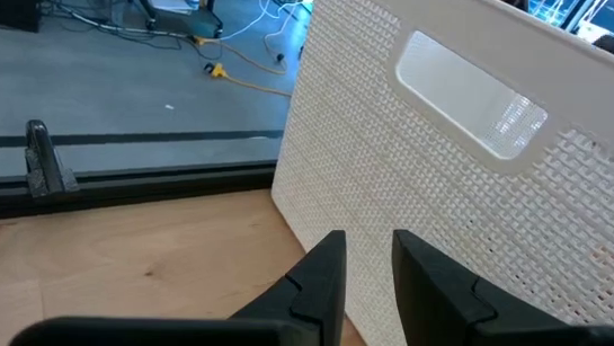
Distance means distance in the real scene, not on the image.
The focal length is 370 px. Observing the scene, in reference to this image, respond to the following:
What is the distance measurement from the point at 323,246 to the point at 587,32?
3.665 meters

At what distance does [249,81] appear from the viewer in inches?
93.55

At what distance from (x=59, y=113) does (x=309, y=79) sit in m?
1.663

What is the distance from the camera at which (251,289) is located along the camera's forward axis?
25.4 cm

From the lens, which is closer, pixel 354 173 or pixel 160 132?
pixel 354 173

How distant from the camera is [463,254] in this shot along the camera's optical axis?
168 millimetres

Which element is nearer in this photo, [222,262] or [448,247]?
[448,247]

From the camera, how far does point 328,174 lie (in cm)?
25.2

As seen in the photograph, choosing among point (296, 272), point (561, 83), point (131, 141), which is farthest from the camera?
point (131, 141)

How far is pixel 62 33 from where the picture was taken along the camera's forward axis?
6.806 ft

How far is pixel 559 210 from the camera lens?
13.0 centimetres

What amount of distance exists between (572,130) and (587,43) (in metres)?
0.028

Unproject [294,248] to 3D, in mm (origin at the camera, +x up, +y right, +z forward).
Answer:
(-62, -10, 298)

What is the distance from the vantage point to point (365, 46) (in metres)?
0.206

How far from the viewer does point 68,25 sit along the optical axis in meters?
2.163

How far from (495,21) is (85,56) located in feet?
7.458

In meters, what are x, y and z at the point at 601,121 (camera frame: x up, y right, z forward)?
(0.017, 0.097, 0.115)

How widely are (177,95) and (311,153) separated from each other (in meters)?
1.878

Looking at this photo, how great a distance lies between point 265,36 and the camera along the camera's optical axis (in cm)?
310.1

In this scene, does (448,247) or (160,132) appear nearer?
(448,247)

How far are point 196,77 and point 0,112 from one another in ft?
3.188

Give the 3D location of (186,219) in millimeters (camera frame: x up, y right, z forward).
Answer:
(-36, -92, 282)

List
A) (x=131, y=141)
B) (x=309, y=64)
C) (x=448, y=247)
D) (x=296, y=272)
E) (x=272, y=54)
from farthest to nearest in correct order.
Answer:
(x=272, y=54) → (x=131, y=141) → (x=309, y=64) → (x=448, y=247) → (x=296, y=272)
